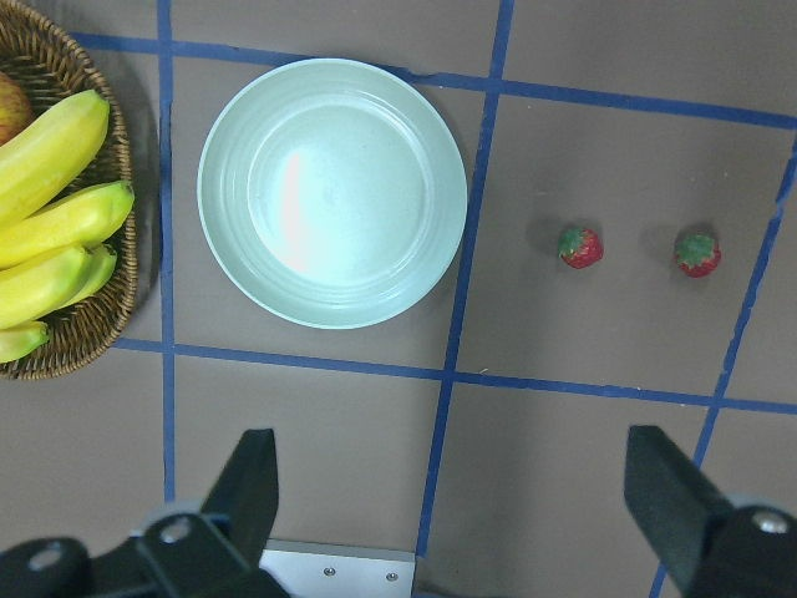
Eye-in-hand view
Input: In the wrist-mounted camera's picture, how far above or below the tool's aim does the red strawberry @ <579, 246> appear (cm)? No need to be exact. Reply in plain English.
Output: In the end effector frame, the vertical misalignment between the approach axis and the red strawberry @ <579, 246> is 2 centimeters up.
Input: How far should you strafe to line up with the red strawberry @ <579, 246> (cm)? No need to be exact. Reply in plain English.
Output: The left-right offset of the red strawberry @ <579, 246> with respect to the end effector is 11 centimeters to the right.
Input: For the gripper to line up with the plate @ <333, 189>, what vertical move in the gripper's own frame is needed (cm)? No need to be exact. Reply in plain English.
Output: The TCP, moving up or down in the tool frame to center on the plate, needs to go 6 centimeters up.
